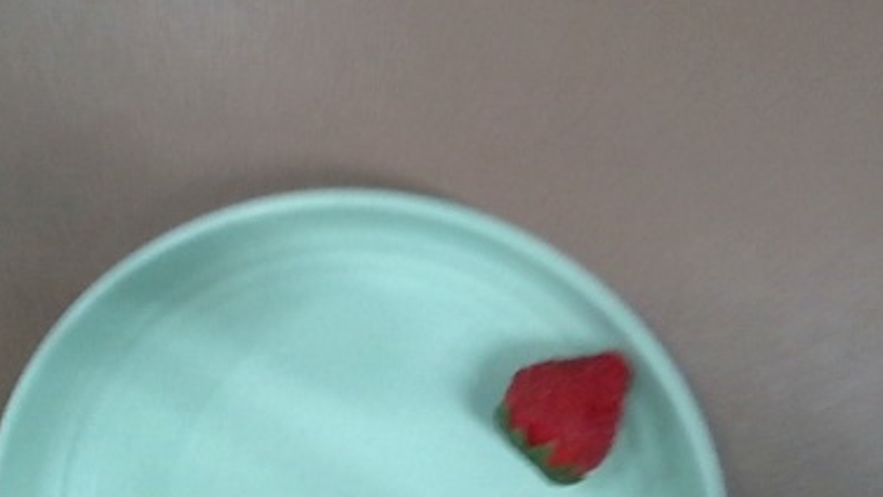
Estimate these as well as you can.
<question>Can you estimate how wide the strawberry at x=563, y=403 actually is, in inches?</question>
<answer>1.2 in</answer>
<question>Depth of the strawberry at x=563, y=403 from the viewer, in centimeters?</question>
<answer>23.4 cm</answer>
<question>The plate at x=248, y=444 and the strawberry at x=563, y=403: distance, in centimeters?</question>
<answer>9.1 cm</answer>
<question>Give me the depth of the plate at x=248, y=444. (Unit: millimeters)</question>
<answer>260 mm</answer>
